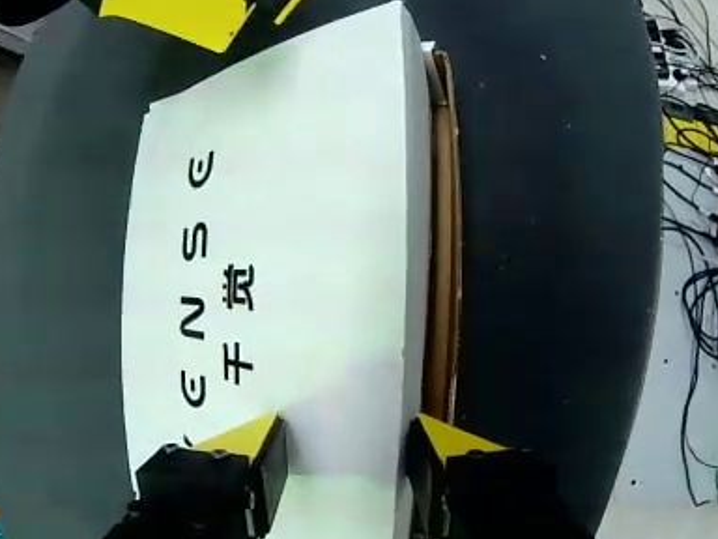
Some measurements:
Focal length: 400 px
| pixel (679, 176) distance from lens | 65 centimetres |
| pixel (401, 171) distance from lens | 9 centimetres |
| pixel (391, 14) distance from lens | 10 centimetres |
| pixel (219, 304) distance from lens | 12 centimetres |
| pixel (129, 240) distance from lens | 15 centimetres |
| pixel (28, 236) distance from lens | 27 centimetres |
